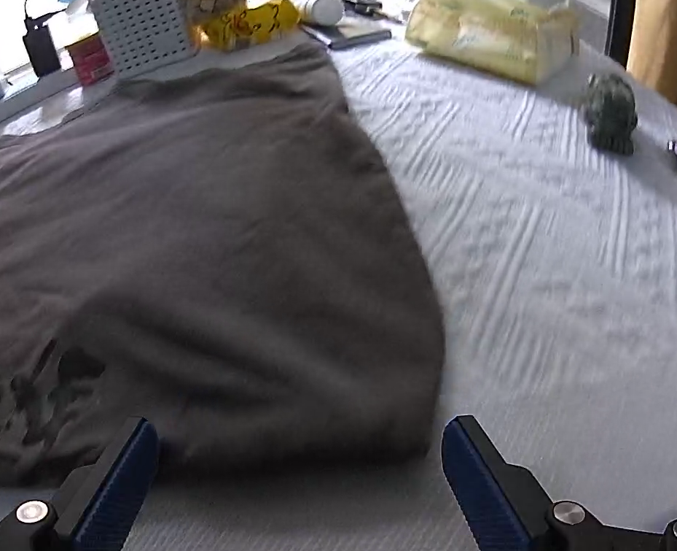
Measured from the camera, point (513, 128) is 24.0 centimeters away.
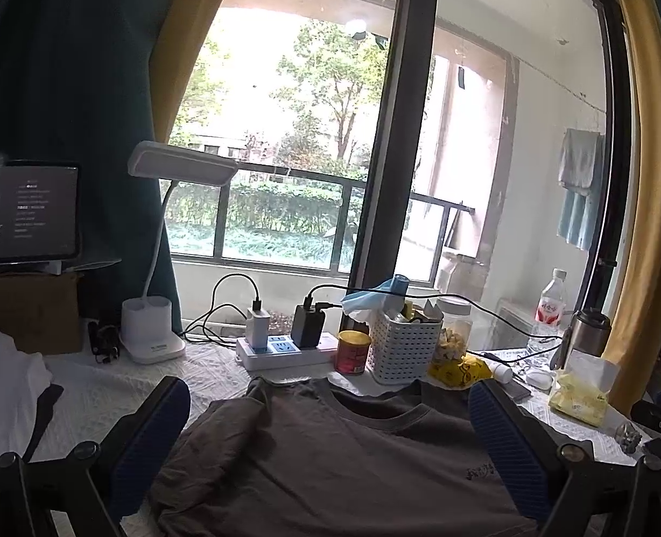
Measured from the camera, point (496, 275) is 221.1 centimeters away.
